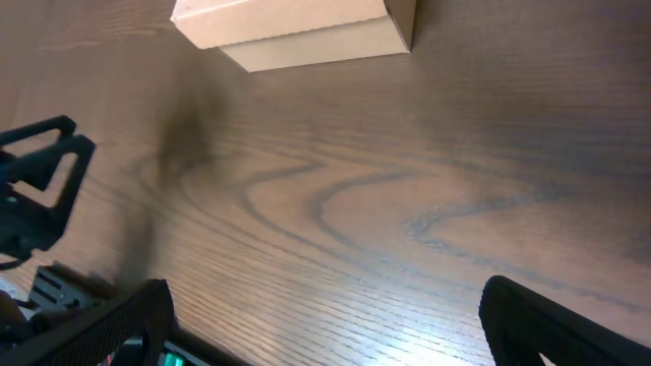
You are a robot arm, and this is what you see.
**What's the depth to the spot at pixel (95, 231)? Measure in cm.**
Estimated at 47.8 cm.

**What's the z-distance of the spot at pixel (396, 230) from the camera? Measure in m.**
Estimated at 0.272 m.

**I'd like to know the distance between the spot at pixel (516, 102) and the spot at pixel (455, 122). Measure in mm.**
Somewhere around 45 mm.

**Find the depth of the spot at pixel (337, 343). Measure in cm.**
Around 27.6 cm.

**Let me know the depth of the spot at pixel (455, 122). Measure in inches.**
I'd estimate 10.5 in.

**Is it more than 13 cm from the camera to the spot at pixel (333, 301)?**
yes

